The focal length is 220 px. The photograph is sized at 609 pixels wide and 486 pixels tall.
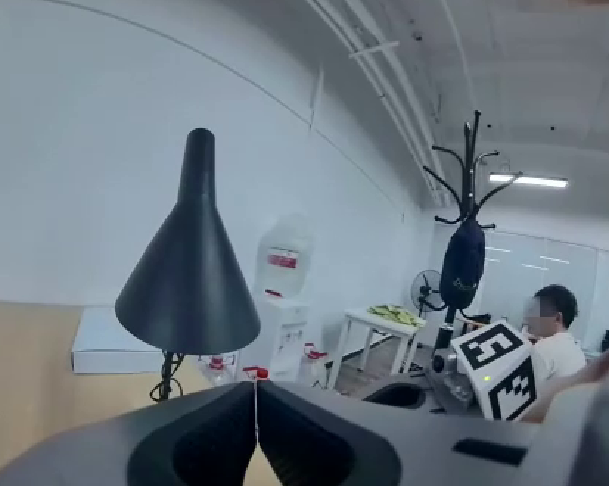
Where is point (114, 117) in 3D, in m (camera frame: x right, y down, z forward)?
(-0.774, -0.584, 0.679)

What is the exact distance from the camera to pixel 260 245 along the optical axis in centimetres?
136.4

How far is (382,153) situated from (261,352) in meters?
2.653

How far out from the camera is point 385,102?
202.1 centimetres

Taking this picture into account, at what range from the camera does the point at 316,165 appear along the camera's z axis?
1.756m

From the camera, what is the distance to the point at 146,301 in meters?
0.141

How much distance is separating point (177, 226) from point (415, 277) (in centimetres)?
500.2

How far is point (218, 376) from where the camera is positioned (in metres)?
0.946

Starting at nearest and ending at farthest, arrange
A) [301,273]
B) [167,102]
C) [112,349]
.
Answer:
[112,349] → [167,102] → [301,273]

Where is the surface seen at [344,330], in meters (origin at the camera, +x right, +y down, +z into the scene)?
(0.366, 0.750, 1.876)

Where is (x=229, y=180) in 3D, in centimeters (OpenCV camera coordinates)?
(-40.3, -35.6, 116.9)

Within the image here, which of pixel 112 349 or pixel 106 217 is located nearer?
pixel 112 349

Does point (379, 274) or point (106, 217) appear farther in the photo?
point (379, 274)

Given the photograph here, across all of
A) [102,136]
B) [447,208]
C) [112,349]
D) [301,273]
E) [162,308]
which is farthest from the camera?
[447,208]

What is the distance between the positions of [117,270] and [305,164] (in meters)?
1.418

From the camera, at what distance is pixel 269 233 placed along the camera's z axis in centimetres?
134.6

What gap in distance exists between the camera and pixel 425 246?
452.4cm

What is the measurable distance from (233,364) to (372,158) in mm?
2480

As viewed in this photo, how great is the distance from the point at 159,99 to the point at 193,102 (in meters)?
0.180

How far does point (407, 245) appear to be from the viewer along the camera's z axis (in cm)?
387.5

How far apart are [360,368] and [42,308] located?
286.6 centimetres

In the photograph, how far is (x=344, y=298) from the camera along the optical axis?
7.509 feet

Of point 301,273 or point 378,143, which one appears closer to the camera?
point 301,273
